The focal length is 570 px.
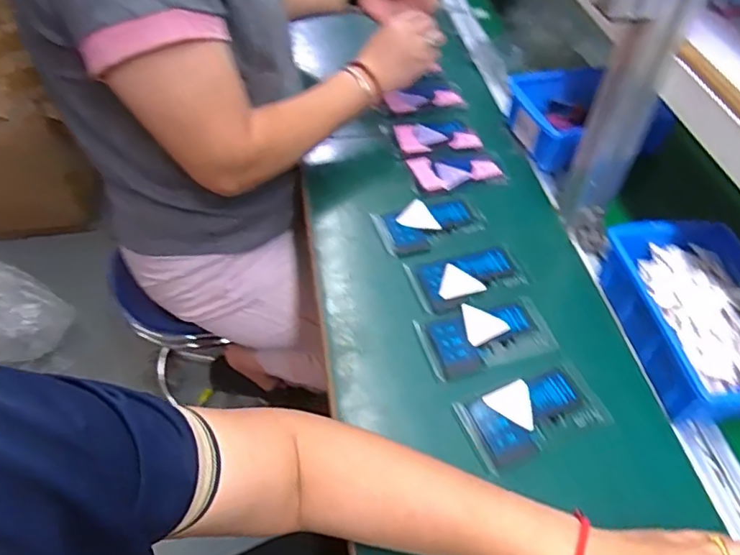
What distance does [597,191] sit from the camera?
0.63 meters

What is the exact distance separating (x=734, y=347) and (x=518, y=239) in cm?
25.0

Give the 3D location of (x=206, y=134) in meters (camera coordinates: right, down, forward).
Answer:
(-0.166, -0.145, 0.582)

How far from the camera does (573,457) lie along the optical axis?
1.595 feet

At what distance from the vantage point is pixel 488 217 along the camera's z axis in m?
0.68

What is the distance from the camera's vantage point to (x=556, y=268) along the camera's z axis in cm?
66.3

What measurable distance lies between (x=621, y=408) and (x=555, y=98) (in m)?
0.47

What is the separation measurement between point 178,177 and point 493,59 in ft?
1.70

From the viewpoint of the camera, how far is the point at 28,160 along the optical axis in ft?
4.43

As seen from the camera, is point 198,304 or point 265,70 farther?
point 198,304

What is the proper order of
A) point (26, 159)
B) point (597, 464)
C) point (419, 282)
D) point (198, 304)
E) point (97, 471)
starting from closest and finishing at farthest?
point (97, 471)
point (597, 464)
point (419, 282)
point (198, 304)
point (26, 159)

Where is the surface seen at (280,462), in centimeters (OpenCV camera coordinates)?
(-6.0, 12.4, 38.5)

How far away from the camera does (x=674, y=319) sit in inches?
20.26

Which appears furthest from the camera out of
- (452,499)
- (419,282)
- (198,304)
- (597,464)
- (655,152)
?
(198,304)

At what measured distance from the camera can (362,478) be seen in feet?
1.29

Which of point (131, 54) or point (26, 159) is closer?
point (131, 54)

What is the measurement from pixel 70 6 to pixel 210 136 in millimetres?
159

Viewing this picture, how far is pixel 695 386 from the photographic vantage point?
489 millimetres

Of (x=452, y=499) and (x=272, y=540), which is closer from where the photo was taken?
(x=452, y=499)

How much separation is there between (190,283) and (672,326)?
60.0 centimetres

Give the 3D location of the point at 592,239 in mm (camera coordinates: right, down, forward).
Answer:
(257, -44, 661)

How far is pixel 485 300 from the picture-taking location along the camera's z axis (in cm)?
59.5

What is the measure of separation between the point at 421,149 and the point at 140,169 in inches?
13.81
